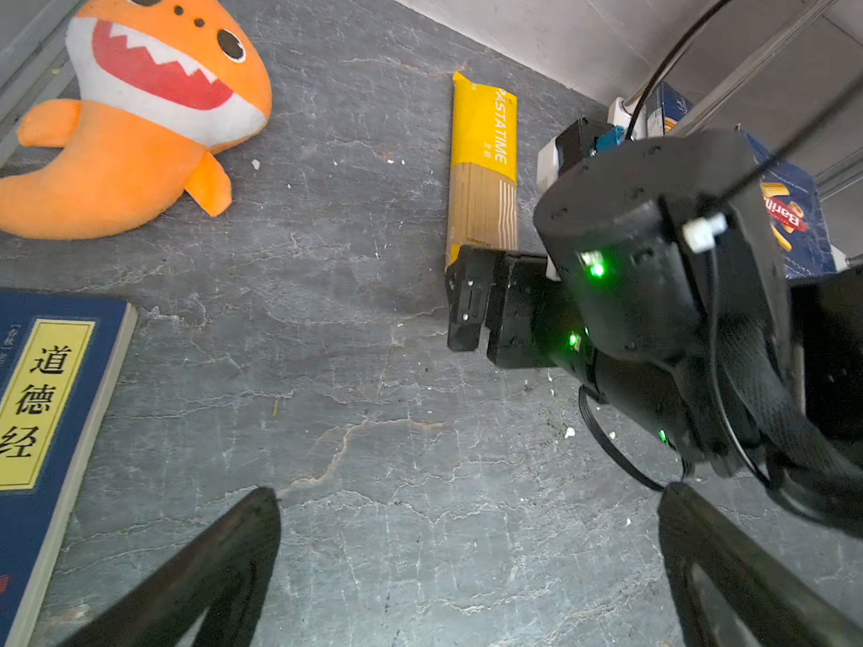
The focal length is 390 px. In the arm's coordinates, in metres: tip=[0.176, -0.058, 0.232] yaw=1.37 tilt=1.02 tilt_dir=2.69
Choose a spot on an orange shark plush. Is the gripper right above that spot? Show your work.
Orange shark plush: pixel (114, 124)
Where the gripper would land: (348, 518)
Gap right in the image ≈ -0.191 m
Gap up in the image ≈ 0.215 m
Image right, in the arm's axes = (cos(yaw), sin(yaw)) = (cos(1.37), sin(1.37)) = (0.199, 0.980)
Image up, in the arm's axes = (-sin(yaw), cos(yaw)) = (-0.980, 0.199)
Move = gap right · image right + gap up · image up = -0.191 · (0.199, 0.980) + 0.215 · (-0.980, 0.199) = (-0.249, -0.144) m
Target = tip + move = (0.176, -0.058) + (-0.249, -0.144) = (-0.073, -0.202) m
Length of the move = √((-0.249)² + (-0.144)²) = 0.288 m
Lined up (within 0.02 m)? 0.288 ≥ 0.02, so no
